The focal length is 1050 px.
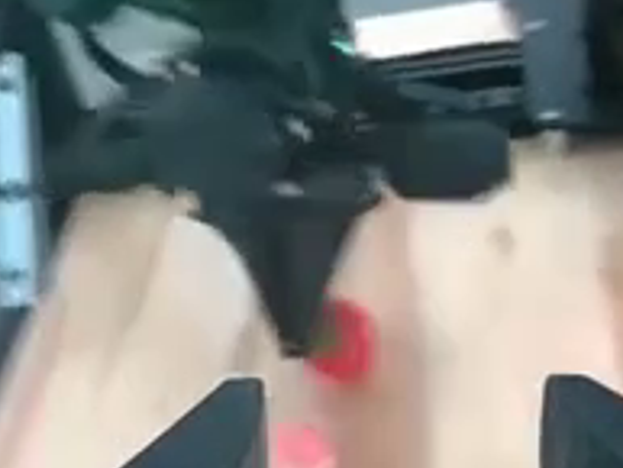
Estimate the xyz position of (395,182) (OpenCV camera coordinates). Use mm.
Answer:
(33, -20, 416)

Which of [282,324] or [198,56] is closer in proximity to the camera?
[198,56]

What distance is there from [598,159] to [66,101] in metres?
0.330

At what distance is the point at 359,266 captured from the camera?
58.5 centimetres

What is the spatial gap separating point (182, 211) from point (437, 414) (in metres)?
0.242

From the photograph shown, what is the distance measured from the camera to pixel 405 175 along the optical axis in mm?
410

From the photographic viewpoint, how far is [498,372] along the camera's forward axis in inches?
19.88

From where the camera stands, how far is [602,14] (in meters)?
0.604

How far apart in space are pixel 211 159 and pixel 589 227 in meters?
0.261

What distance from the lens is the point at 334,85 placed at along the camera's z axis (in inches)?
16.35

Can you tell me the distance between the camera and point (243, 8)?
1.294 feet

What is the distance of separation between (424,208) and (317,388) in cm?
14.5

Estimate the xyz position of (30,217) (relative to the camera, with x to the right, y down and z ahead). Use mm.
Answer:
(-169, -10, 630)

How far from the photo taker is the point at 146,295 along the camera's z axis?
0.606 meters

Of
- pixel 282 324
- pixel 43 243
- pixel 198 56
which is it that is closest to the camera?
pixel 198 56

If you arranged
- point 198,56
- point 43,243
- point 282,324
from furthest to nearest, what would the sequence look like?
point 43,243 → point 282,324 → point 198,56

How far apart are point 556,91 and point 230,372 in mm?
262

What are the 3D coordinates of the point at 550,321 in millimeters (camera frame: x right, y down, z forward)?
(119, 44, 524)

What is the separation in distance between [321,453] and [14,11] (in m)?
0.331

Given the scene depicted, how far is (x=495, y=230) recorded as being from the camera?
1.924 ft

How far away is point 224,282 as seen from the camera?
0.600 m

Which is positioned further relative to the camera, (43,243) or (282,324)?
(43,243)
